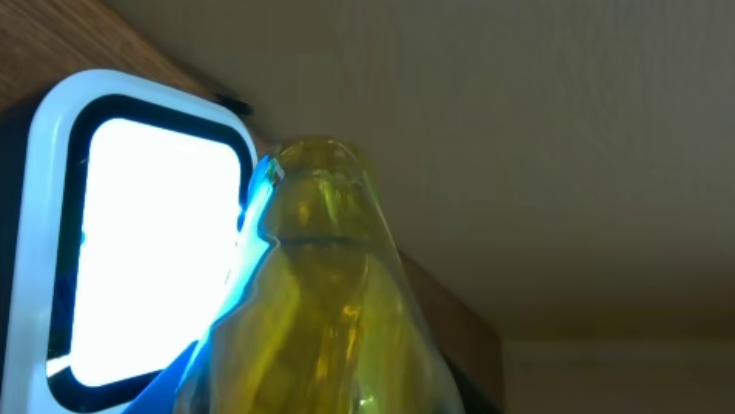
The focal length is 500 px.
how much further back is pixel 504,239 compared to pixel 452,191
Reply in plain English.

3.1 inches.

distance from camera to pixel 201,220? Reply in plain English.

Roughly 6.4 inches from the viewpoint.

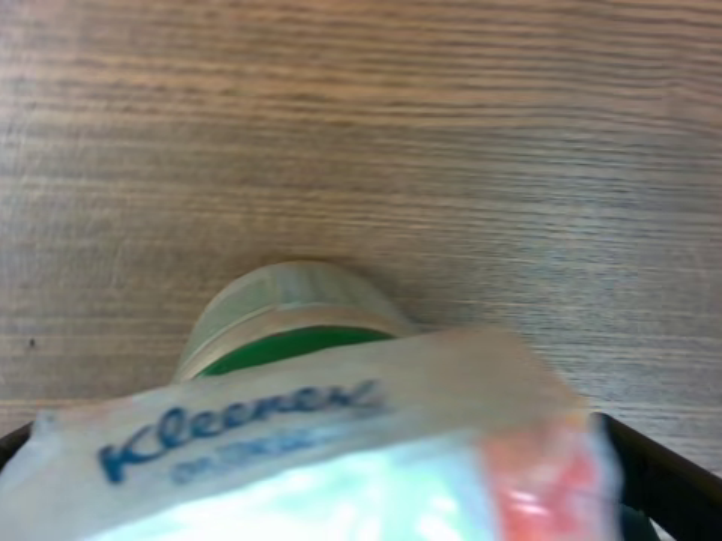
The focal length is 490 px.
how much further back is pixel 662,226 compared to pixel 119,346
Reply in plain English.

0.9 inches.

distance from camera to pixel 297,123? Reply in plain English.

Roughly 5.3 inches from the viewpoint.

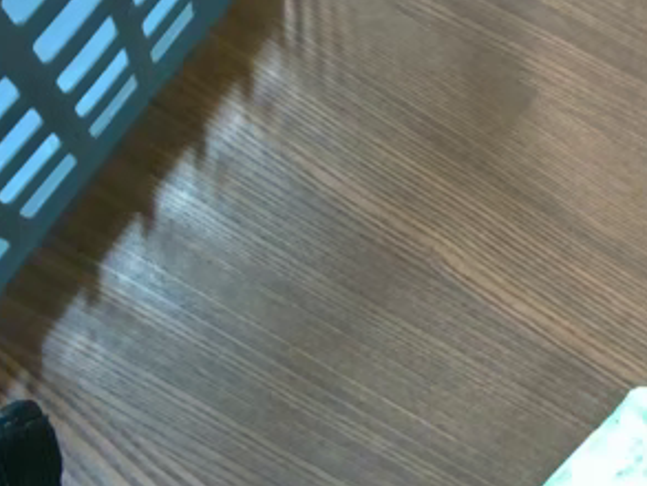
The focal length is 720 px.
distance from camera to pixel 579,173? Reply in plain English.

Roughly 12.6 inches from the viewpoint.

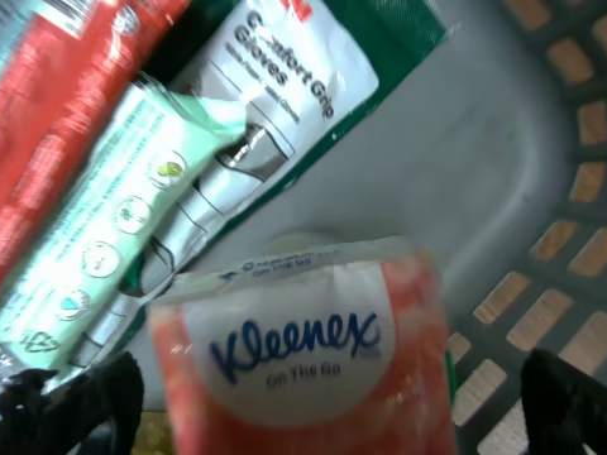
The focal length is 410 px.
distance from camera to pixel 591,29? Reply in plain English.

Roughly 5.5 inches from the viewpoint.

